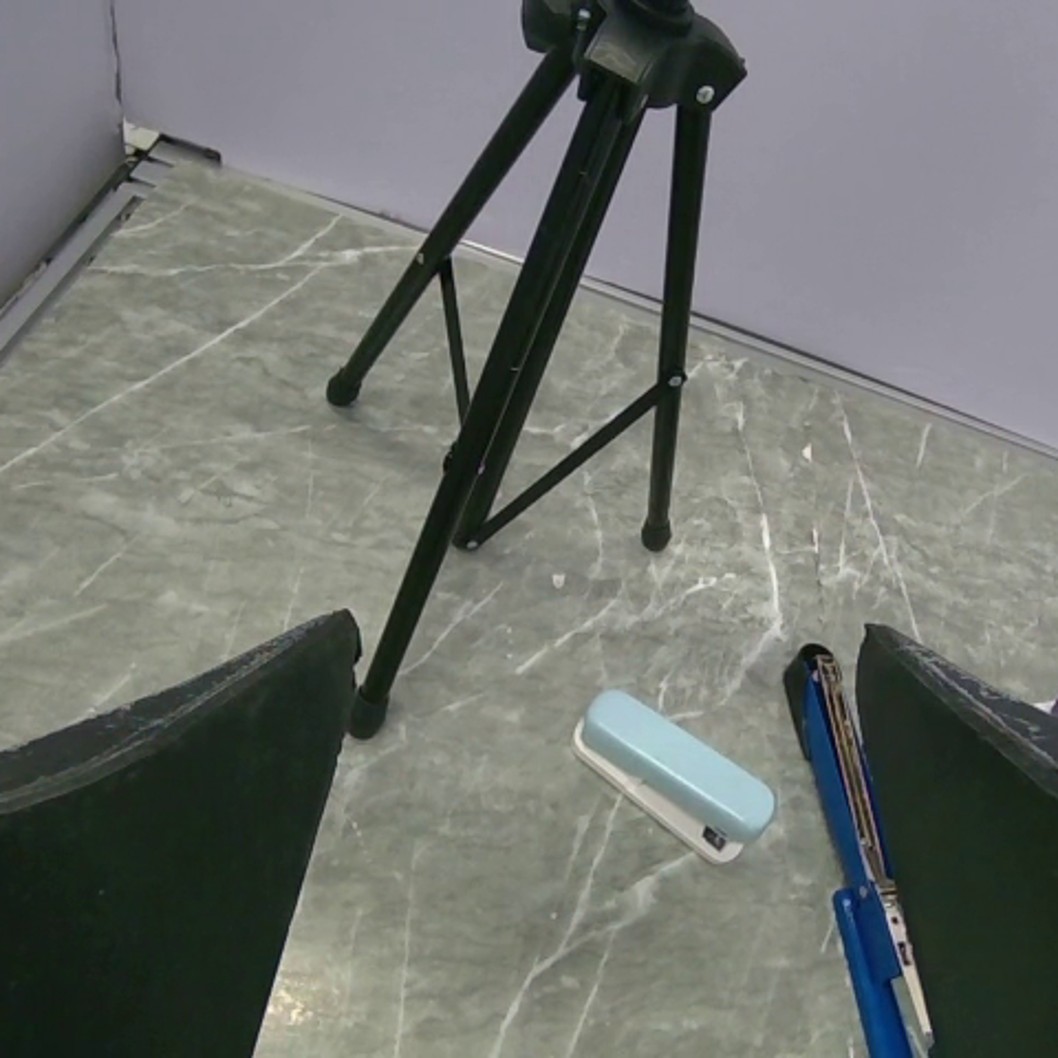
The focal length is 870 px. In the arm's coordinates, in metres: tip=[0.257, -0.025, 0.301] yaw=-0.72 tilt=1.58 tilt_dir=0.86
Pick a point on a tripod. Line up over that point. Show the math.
Tripod: at (638, 56)
Where the gripper would land: (369, 990)
Offset right in the picture ≈ -0.005 m, ignoring height (the point only appears right of the landing spot because of the viewpoint)
Offset up in the picture ≈ 0.201 m
Picture right, in the arm's axes = (cos(yaw), sin(yaw)) = (cos(-0.72), sin(-0.72)) = (0.752, -0.659)
Picture up, in the arm's axes = (-sin(yaw), cos(yaw)) = (0.659, 0.752)
Move = offset right * picture right + offset up * picture up = -0.005 * (0.752, -0.659) + 0.201 * (0.659, 0.752) = (0.129, 0.154) m
Goal = tip + move = (0.257, -0.025) + (0.129, 0.154) = (0.386, 0.129) m
Length of the move = sqrt(0.129^2 + 0.154^2) = 0.201 m
Lined up before moving (within 0.02 m)? 0.201 >= 0.02, so no
